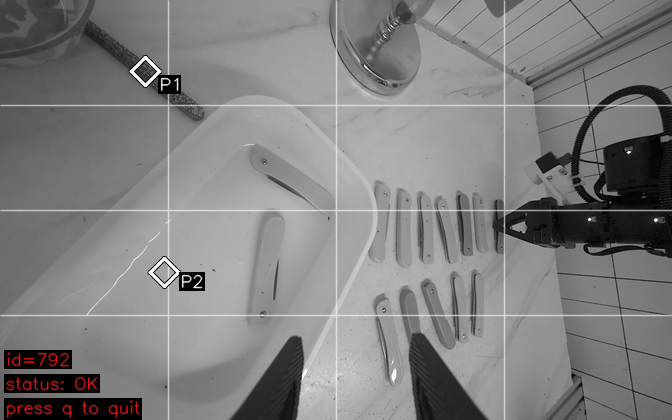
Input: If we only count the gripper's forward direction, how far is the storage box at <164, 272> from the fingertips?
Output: 8.7 cm.
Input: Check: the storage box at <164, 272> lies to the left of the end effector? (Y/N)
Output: Y.
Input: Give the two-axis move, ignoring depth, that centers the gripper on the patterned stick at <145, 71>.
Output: 17.0 cm left and 9.6 cm up.
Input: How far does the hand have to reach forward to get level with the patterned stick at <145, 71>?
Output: 16.6 cm.
